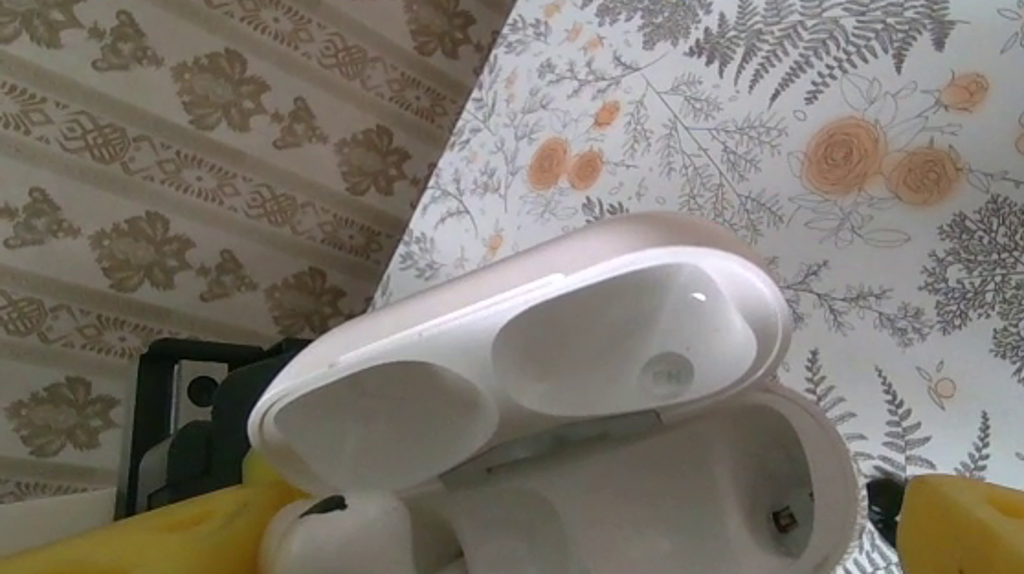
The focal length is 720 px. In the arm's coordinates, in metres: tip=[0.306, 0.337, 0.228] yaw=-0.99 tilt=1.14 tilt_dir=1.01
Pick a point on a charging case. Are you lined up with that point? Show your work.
Charging case: at (569, 413)
Where the gripper would land if lowered vertically: (601, 512)
Error right in the image ≈ 0.015 m (measured in the arm's xy plane; from this camera angle, the point appears left of the landing spot)
Error up in the image ≈ 0.006 m
Image right, in the arm's axes = (cos(yaw), sin(yaw)) = (cos(-0.99), sin(-0.99)) = (0.549, -0.836)
Image up, in the arm's axes = (-sin(yaw), cos(yaw)) = (0.836, 0.549)
Move = error right × image right + error up × image up = 0.015 × (0.549, -0.836) + 0.006 × (0.836, 0.549) = (0.013, -0.009) m
Goal = tip + move = (0.306, 0.337) + (0.013, -0.009) = (0.319, 0.328) m
Distance to move = √(0.013² + (-0.009)²) = 0.016 m
Lined up (within 0.02 m)? 0.016 < 0.02, so yes
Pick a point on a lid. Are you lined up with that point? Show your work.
Lid: at (643, 318)
Where the gripper would land if lowered vertically: (601, 512)
Error right in the image ≈ 0.028 m
Error up in the image ≈ 0.010 m
Image right, in the arm's axes = (cos(yaw), sin(yaw)) = (cos(-0.99), sin(-0.99)) = (0.549, -0.836)
Image up, in the arm's axes = (-sin(yaw), cos(yaw)) = (0.836, 0.549)
Move = error right × image right + error up × image up = 0.028 × (0.549, -0.836) + 0.010 × (0.836, 0.549) = (0.024, -0.018) m
Goal = tip + move = (0.306, 0.337) + (0.024, -0.018) = (0.330, 0.319) m
Distance to move = √(0.024² + (-0.018)²) = 0.030 m
Lined up (within 0.02 m)? 0.030 ≥ 0.02, so no
